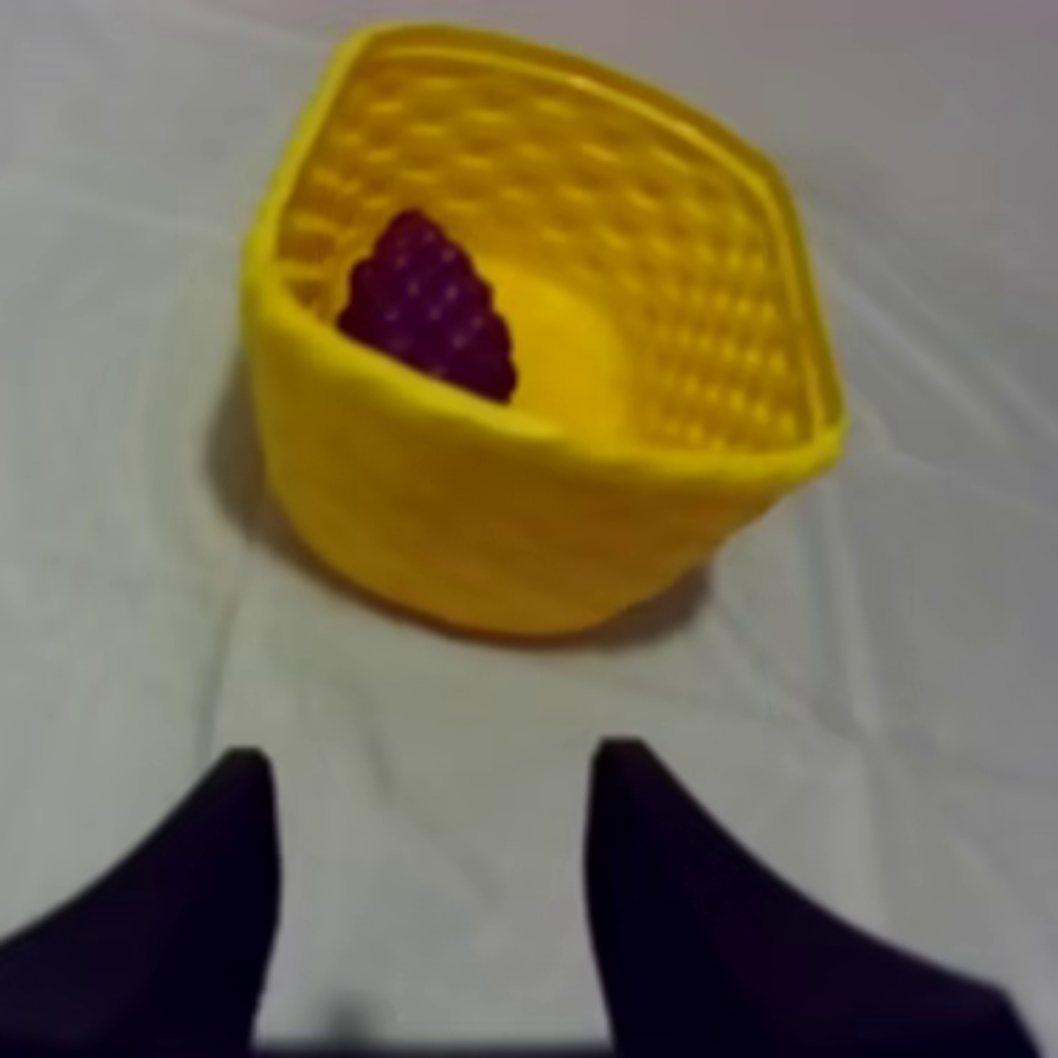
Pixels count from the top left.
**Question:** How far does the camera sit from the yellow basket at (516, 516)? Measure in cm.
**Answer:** That's 28.7 centimetres.

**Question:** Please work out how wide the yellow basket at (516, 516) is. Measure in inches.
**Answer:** About 6.4 inches, judging by the image.

